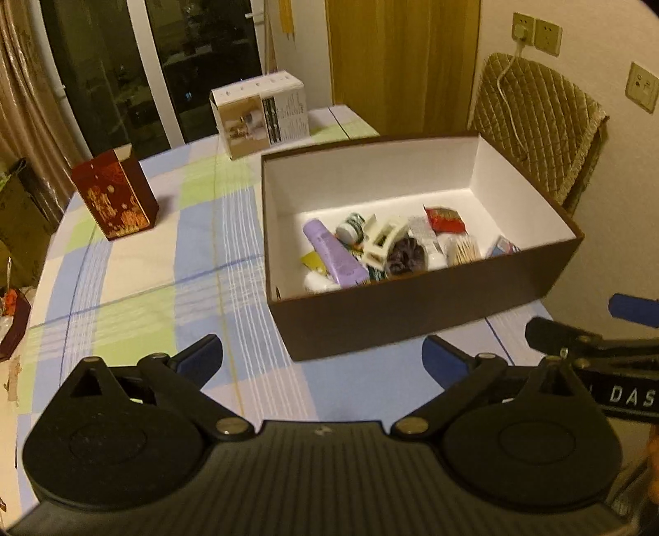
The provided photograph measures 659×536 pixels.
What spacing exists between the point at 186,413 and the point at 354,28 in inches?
33.77

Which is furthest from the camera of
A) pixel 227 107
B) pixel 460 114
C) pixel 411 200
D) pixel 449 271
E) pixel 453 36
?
pixel 460 114

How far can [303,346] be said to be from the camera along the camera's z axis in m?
0.300

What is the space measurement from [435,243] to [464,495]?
1.242ft

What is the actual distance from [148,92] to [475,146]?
1.880 m

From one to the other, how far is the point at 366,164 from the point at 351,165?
2.3 cm

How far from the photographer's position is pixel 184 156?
0.673 metres

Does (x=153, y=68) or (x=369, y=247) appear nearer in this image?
(x=369, y=247)

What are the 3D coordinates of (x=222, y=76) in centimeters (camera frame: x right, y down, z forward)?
(-60.8, -112.7, 154.2)

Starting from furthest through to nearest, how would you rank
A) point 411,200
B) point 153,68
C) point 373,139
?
point 153,68 > point 411,200 > point 373,139

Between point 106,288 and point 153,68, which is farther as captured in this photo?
point 153,68

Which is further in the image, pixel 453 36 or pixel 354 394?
pixel 453 36

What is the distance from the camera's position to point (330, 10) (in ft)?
1.873

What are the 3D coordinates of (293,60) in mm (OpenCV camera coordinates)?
(-111, -779, 996)

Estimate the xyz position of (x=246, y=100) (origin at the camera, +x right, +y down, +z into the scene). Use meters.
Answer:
(-0.153, -0.324, 0.541)

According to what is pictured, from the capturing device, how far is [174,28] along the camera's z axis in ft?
3.851

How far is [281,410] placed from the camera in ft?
0.964

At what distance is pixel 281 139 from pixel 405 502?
0.684 meters

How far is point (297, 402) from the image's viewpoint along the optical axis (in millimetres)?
298

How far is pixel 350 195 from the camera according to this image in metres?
0.477

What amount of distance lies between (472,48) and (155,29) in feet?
5.096

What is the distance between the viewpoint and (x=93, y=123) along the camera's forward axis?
1.395m

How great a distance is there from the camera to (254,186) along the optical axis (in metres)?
0.555
